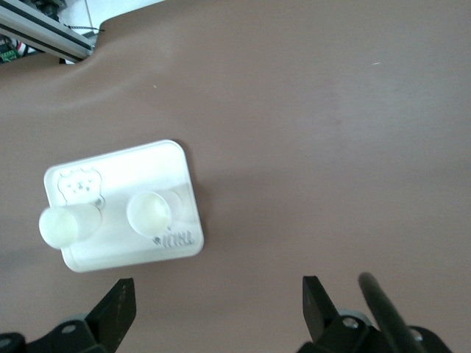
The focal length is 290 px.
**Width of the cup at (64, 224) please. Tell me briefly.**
70 millimeters

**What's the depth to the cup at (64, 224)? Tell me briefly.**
It's 509 millimeters away.

